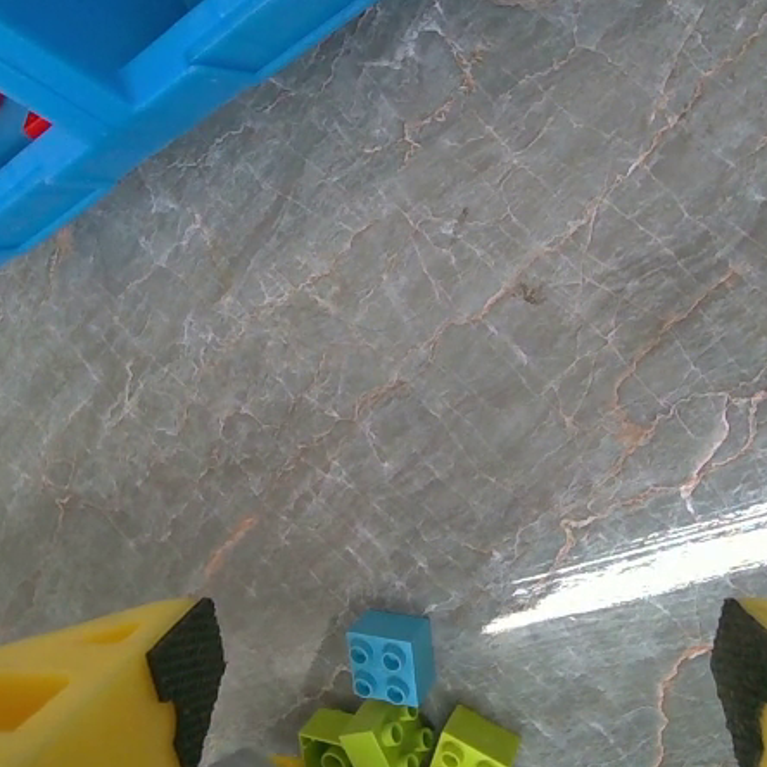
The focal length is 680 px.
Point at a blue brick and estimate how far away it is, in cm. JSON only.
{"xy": [389, 643], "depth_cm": 28.6}
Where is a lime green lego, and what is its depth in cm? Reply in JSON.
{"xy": [477, 750], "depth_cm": 28.3}
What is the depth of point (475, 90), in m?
0.239
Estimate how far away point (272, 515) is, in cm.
31.9
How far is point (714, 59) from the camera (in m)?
0.210
